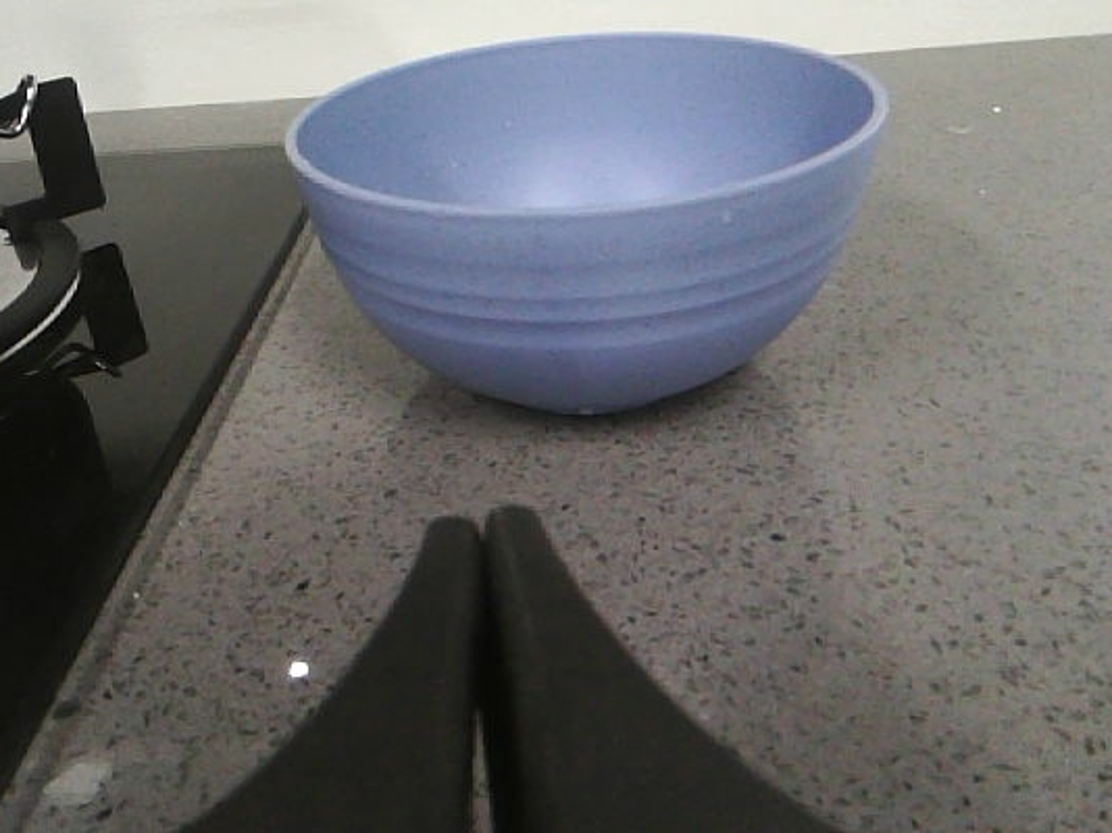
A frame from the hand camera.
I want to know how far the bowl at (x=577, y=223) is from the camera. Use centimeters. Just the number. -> 19.7
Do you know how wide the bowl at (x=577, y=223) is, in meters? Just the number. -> 0.121
